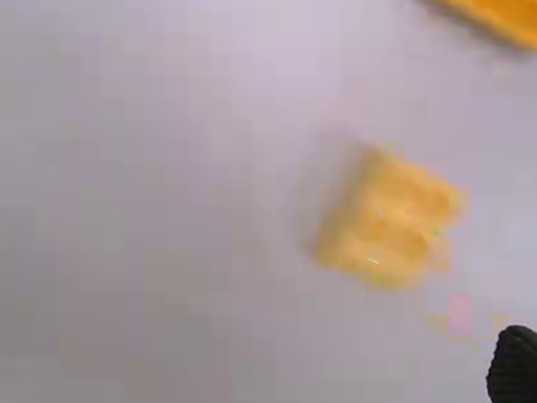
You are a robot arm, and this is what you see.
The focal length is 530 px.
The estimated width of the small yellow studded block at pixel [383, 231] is 3.8 cm.
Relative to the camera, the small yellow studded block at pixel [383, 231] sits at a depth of 18.6 cm.
